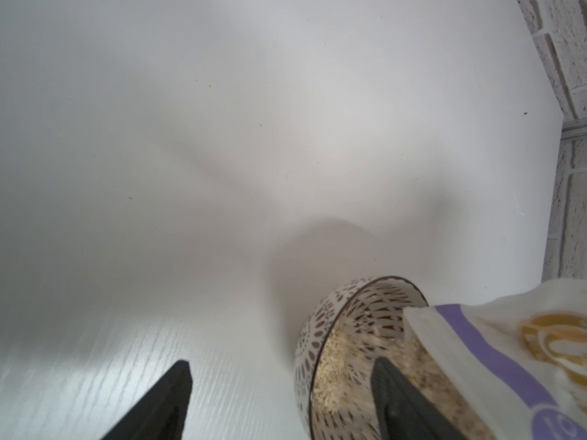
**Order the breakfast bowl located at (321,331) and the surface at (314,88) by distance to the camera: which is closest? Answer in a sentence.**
Of the breakfast bowl located at (321,331) and the surface at (314,88), the shallower in depth is the breakfast bowl located at (321,331).

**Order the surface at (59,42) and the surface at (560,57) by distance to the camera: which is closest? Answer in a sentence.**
Of the surface at (59,42) and the surface at (560,57), the shallower in depth is the surface at (59,42).

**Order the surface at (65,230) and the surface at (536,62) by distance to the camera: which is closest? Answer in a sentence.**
Of the surface at (65,230) and the surface at (536,62), the shallower in depth is the surface at (65,230).

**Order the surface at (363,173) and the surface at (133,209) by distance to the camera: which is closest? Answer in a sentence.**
Of the surface at (363,173) and the surface at (133,209), the shallower in depth is the surface at (133,209).

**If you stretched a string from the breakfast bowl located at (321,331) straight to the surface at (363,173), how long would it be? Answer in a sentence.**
As the crow flies, the breakfast bowl located at (321,331) to the surface at (363,173) is 133 mm.

